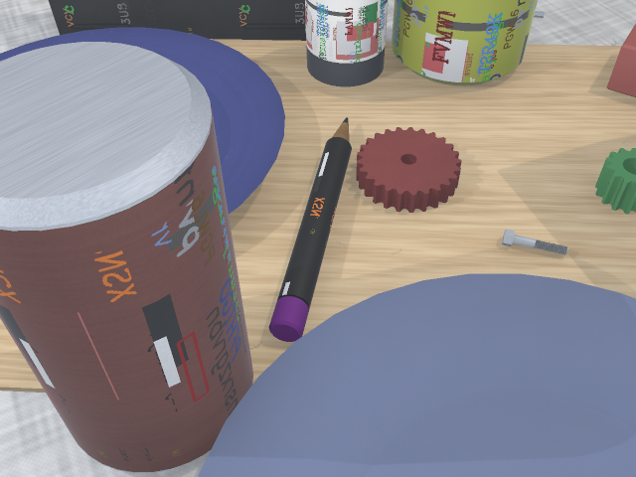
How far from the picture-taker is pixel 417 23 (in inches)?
13.57

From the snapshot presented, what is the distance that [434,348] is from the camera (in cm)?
23.7

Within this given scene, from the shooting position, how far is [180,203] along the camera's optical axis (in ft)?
0.477

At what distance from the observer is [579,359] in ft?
0.768

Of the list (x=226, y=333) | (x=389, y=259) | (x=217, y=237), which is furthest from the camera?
(x=389, y=259)

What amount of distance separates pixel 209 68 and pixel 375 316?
0.602ft

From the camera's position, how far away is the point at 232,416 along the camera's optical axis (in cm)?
21.5

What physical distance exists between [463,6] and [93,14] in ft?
0.707

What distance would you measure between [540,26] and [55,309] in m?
0.359

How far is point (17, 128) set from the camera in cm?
14.5

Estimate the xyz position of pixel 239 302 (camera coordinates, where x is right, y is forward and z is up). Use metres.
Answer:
(-0.024, 0.202, -0.019)

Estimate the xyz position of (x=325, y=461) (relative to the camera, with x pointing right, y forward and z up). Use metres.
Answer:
(0.002, 0.211, -0.071)

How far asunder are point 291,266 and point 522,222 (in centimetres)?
10.7

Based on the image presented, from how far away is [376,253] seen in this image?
11.10 inches

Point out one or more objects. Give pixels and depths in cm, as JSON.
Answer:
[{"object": "bolt", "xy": [532, 242], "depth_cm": 27.9}, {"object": "can", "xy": [120, 251], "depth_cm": 14.1}]

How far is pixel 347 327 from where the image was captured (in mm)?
240

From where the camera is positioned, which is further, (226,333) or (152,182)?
(226,333)
